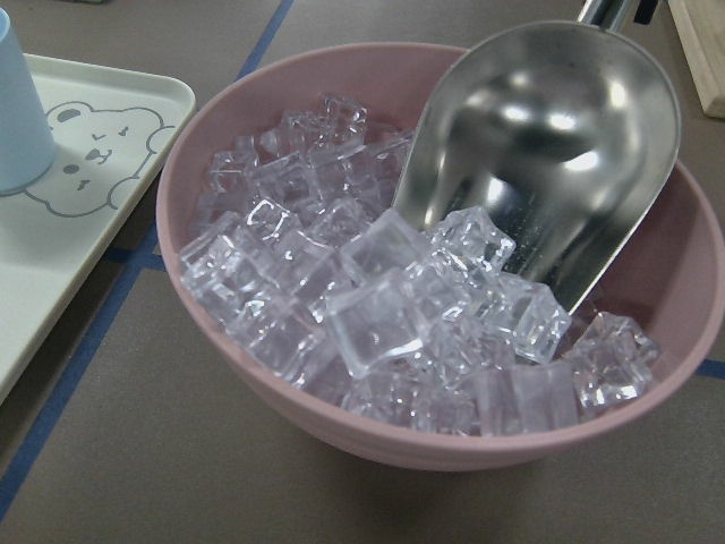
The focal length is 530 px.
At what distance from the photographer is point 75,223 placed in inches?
11.89

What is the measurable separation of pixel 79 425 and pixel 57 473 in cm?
2.1

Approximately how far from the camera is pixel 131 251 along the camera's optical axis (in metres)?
0.29

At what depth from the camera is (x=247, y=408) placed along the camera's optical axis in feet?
0.79

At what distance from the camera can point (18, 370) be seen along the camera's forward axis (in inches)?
9.43

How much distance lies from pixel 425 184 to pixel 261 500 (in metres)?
0.15

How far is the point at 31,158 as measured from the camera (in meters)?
0.31

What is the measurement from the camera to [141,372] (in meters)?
0.25

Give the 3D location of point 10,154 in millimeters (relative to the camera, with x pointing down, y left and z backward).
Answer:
(-69, 201, -299)

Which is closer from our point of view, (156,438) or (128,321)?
(156,438)

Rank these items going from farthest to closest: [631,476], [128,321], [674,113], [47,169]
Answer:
1. [47,169]
2. [128,321]
3. [631,476]
4. [674,113]

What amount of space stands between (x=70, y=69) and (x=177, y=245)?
279mm

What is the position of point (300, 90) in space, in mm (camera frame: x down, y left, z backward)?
(-87, 29, -249)

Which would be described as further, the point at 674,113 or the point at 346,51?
the point at 346,51

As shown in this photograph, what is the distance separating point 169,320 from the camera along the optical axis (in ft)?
0.88

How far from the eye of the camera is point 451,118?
22.6 cm

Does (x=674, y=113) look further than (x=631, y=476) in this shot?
No

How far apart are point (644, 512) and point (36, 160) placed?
36.8 cm

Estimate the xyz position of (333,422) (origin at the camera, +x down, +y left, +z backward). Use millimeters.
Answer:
(41, 8, -149)

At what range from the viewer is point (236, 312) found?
17.3 centimetres

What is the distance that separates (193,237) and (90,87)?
25.3 centimetres

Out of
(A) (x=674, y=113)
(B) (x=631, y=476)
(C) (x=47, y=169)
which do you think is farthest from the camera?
(C) (x=47, y=169)

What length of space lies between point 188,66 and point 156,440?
28.7cm
